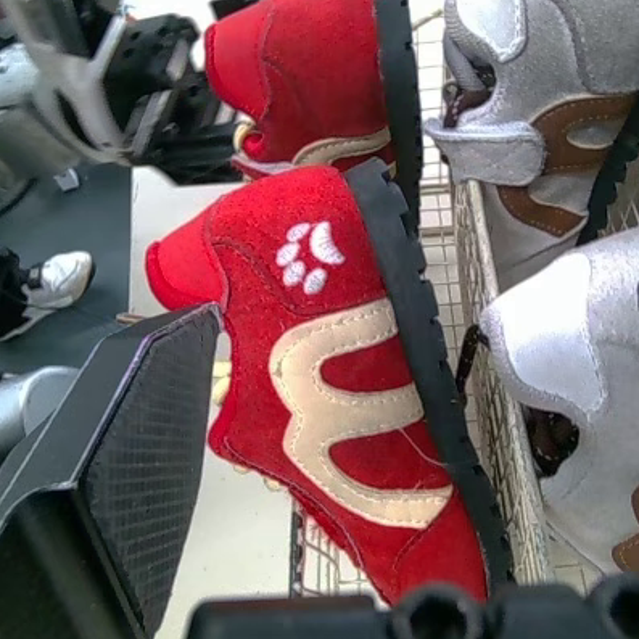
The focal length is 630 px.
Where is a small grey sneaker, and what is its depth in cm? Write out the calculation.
Position in the image: (55, 284)
Edge pixels: (27, 269), (52, 311)
Span in the image = √((52 - 27)² + (311 - 269)²) = 49 px
Real span ≈ 10.1 cm
Depth = focal length × real span / span in the image = 630 × 10.1 / 49 = 129.9 cm
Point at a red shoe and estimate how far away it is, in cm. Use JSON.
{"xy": [313, 61], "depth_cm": 20.1}
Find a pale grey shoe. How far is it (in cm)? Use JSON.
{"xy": [570, 37], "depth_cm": 16.6}
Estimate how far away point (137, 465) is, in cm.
7.0
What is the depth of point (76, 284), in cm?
134.7
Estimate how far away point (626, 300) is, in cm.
12.6
